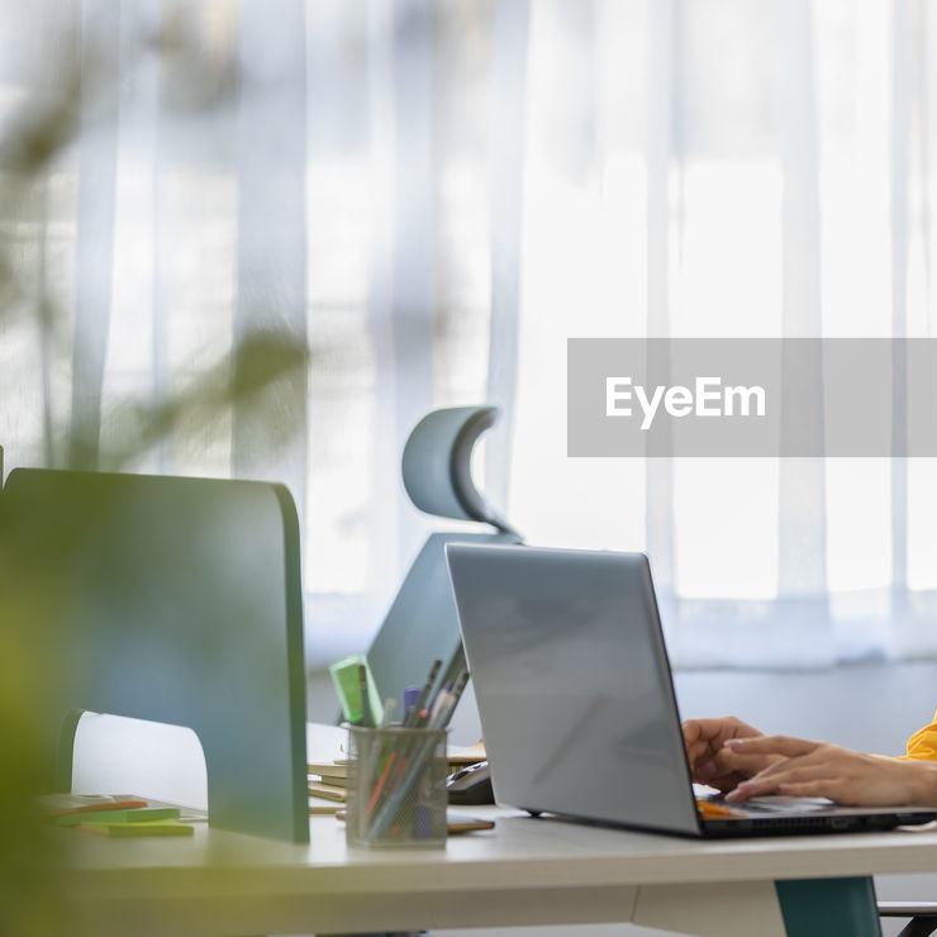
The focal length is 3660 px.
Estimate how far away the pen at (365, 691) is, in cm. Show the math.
Edge pixels: (363, 660), (369, 727)
Physical size across the line of sight ≈ 5.9 cm
Size in pixels = √((369 − 363)² + (727 − 660)²) = 67 px
Distance = focal length × physical size / size in pixels = 3660 × 5.9 / 67 = 322.3 cm
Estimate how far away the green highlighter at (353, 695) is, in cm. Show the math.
Edge pixels: (348, 657), (367, 727)
Physical size across the line of sight ≈ 6.4 cm
Size in pixels = √((367 − 348)² + (727 − 657)²) = 73 px
Distance = focal length × physical size / size in pixels = 3660 × 6.4 / 73 = 320.9 cm
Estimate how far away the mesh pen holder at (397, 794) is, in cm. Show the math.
Edge pixels: (396, 726), (396, 848)
Physical size across the line of sight ≈ 10.6 cm
Size in pixels = 848 − 726 = 122 px
Distance = focal length × physical size / size in pixels = 3660 × 10.6 / 122 = 318.0 cm
